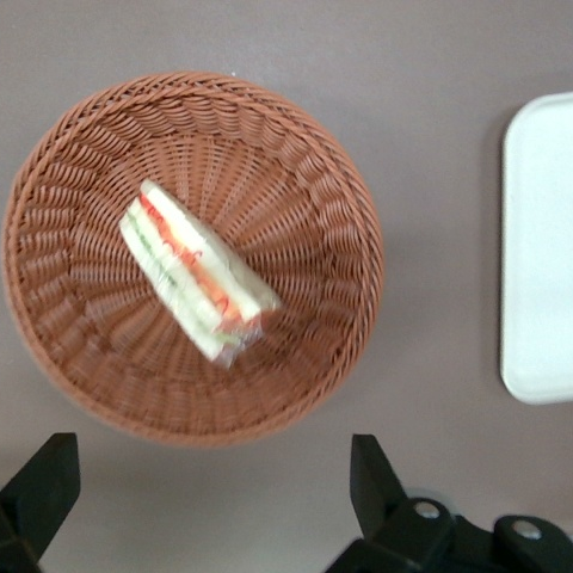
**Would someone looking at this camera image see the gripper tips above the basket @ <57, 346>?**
no

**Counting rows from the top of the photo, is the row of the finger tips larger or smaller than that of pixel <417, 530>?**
smaller

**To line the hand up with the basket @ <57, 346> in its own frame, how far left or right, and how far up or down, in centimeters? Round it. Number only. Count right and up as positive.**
[-15, -3]

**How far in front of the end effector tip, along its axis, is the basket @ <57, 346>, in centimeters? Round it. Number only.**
22

